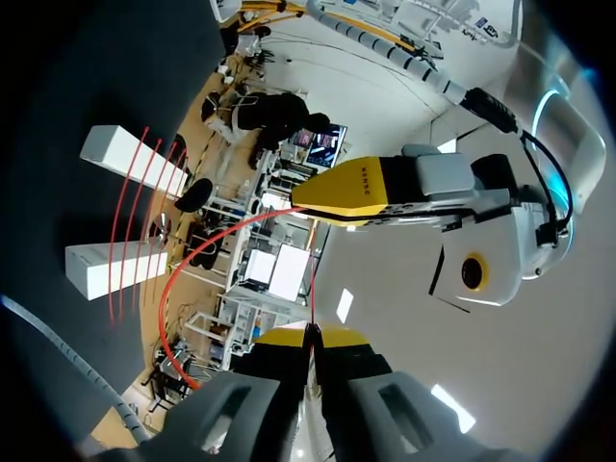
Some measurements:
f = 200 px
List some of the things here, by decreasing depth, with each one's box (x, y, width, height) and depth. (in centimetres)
- computer monitor: [303, 124, 44, 44], 235.4 cm
- computer monitor: [291, 129, 24, 19], 235.1 cm
- computer monitor: [244, 249, 32, 35], 232.7 cm
- computer monitor: [268, 244, 42, 57], 229.8 cm
- white desk: [225, 226, 25, 66], 196.3 cm
- white desk: [244, 150, 30, 62], 186.8 cm
- black office chair: [174, 178, 40, 35], 103.8 cm

